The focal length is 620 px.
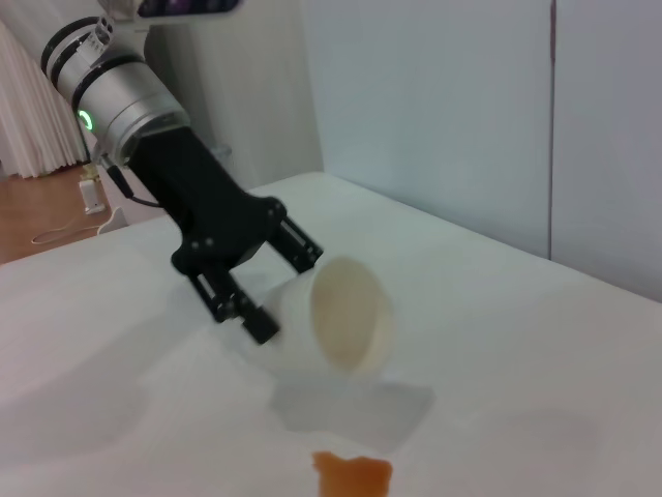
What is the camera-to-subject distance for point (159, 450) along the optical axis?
1.406ft

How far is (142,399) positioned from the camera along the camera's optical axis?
484 mm

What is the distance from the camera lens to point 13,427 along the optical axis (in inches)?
18.57

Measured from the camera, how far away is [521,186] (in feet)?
2.053

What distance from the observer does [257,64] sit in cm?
134.7

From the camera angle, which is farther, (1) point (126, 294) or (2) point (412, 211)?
(2) point (412, 211)

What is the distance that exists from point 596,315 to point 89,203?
295.4cm

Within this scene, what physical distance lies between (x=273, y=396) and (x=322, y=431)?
58mm

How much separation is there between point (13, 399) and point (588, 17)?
0.549 m

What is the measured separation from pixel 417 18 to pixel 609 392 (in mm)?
437

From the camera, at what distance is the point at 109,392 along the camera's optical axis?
1.630 feet

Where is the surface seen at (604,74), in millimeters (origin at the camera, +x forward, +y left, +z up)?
(508, -214, 141)

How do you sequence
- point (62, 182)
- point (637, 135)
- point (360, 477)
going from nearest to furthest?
1. point (360, 477)
2. point (637, 135)
3. point (62, 182)

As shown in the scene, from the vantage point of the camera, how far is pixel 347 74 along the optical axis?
83.3 cm

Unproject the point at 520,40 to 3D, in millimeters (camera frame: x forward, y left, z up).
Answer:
(568, -164, 188)

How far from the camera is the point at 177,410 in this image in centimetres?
46.6

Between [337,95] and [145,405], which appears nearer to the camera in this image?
[145,405]

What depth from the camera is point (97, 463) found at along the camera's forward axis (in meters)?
0.425

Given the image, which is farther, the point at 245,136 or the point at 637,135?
the point at 245,136

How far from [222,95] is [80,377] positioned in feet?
3.855

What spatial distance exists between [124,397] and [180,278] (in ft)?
0.659

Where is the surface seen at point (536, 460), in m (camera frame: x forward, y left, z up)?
(0.381, -0.120, -0.126)

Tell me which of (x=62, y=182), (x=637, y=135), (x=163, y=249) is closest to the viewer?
(x=637, y=135)
